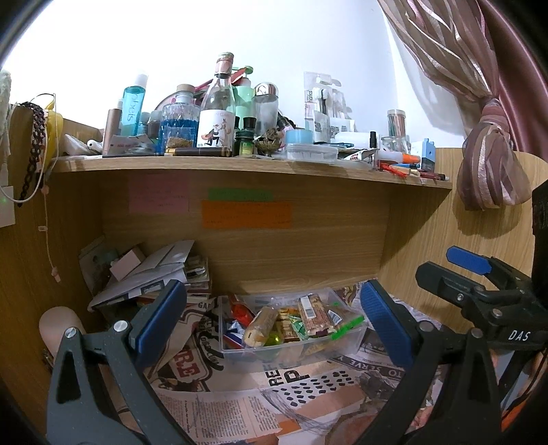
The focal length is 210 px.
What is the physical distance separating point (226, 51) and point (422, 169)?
54.1 cm

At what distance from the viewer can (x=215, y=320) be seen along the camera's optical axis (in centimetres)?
40.2

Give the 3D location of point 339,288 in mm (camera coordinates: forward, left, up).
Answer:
(582, -196, -195)

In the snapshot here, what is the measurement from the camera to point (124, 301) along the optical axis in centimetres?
35.9

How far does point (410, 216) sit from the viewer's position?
48.5 centimetres

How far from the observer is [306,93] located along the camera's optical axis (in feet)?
1.31

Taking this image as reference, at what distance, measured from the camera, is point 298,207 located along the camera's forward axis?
49.8cm

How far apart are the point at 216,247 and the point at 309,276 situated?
0.843 ft

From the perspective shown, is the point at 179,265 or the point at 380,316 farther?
the point at 179,265

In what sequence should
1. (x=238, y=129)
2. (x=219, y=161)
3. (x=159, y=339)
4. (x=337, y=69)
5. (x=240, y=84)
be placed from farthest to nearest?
(x=337, y=69) > (x=240, y=84) > (x=238, y=129) > (x=219, y=161) > (x=159, y=339)

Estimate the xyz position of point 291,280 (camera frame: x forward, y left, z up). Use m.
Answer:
(0.540, -0.048, -0.153)

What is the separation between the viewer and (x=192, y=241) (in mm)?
426

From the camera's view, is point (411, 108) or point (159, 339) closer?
point (159, 339)

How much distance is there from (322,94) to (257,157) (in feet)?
0.92

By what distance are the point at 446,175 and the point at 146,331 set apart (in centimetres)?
55.8

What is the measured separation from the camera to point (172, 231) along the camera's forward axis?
17.16 inches

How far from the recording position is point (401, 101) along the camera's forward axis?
0.50 meters
